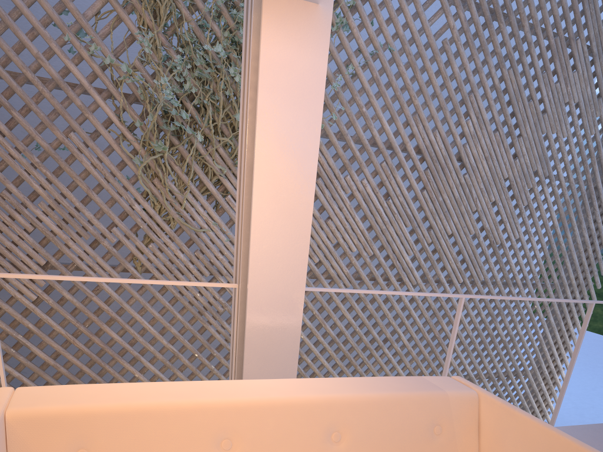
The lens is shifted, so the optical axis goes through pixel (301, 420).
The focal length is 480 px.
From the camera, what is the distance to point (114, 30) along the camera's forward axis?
3191 mm

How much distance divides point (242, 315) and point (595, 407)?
6.75 metres

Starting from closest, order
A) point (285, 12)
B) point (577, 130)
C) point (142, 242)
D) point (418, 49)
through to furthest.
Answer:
point (285, 12) → point (142, 242) → point (418, 49) → point (577, 130)

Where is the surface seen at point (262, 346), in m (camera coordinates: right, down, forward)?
(-0.10, -0.19, 1.25)

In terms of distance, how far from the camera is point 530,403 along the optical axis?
454 cm

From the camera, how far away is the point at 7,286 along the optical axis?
2.28 meters

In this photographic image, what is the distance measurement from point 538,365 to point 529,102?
2083mm

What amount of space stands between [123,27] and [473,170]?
249 centimetres

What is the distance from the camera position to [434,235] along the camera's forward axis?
324 centimetres

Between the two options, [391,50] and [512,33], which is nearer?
[391,50]

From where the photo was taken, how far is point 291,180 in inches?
43.7

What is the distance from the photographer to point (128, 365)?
2682mm

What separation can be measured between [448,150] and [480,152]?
10.4 inches

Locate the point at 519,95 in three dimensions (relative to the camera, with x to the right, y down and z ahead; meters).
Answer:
(1.39, -2.08, 3.09)

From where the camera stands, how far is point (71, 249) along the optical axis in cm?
362

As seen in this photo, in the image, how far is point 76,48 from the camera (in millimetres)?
2055

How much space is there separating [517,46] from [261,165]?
115 inches

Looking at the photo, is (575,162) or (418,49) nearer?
(418,49)

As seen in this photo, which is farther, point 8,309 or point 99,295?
point 99,295

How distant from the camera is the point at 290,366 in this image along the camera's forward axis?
1304 millimetres

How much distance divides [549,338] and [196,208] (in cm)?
324

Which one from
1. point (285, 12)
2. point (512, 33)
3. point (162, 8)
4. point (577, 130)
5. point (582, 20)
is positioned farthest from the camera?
point (582, 20)

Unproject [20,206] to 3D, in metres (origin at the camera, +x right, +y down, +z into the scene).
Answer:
(-1.27, -0.97, 2.18)
